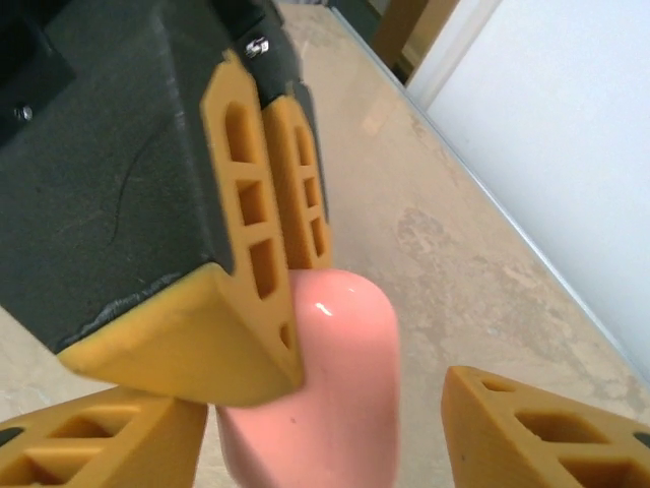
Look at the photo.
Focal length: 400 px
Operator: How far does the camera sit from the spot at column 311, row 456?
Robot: 3.4 in or so.
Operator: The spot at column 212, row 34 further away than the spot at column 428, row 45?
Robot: No
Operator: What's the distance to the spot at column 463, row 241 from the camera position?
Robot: The spot at column 463, row 241 sits about 20.4 in away.
